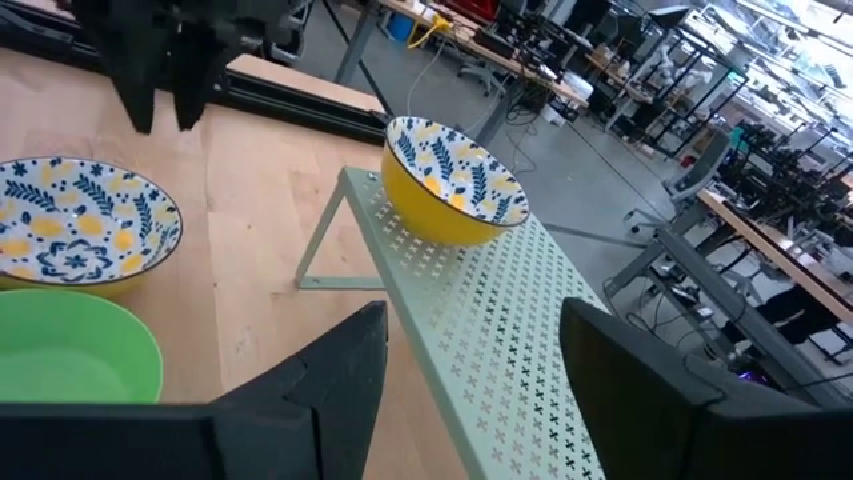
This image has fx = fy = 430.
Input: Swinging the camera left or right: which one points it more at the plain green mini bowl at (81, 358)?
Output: left
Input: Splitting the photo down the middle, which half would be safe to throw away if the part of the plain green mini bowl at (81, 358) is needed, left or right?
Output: right
